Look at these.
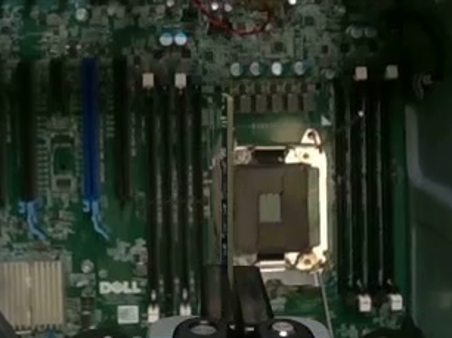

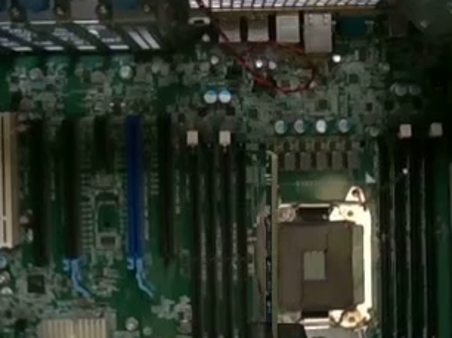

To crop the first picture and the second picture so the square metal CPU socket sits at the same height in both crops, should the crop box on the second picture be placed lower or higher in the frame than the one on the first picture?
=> lower
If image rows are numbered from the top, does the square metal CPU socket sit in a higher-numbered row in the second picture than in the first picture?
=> yes
